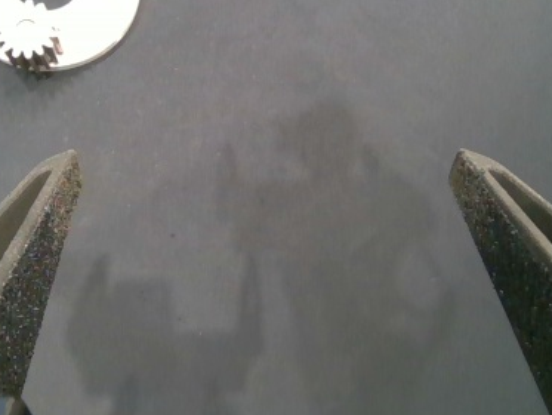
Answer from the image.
I'd like the distance from the camera to the spot at pixel (384, 177). (in cm) Digits only. 38.4
Roughly how far is the spot at pixel (515, 88) from the spot at pixel (509, 150) in the actual scene (cm)? Digits only. 5.6
The spot at pixel (338, 0) closer than 60 cm to the lens? Yep
How much greater is the camera distance to the spot at pixel (515, 88) than to the spot at pixel (45, 156) (cm)? Digits only. 10.1
In terms of distance from the camera, by what margin does the spot at pixel (509, 150) exceed the spot at pixel (126, 408) (cm)? Digits only. 9.7
What distance is the spot at pixel (345, 94) from the camera at (cm)? Digits only. 38.6
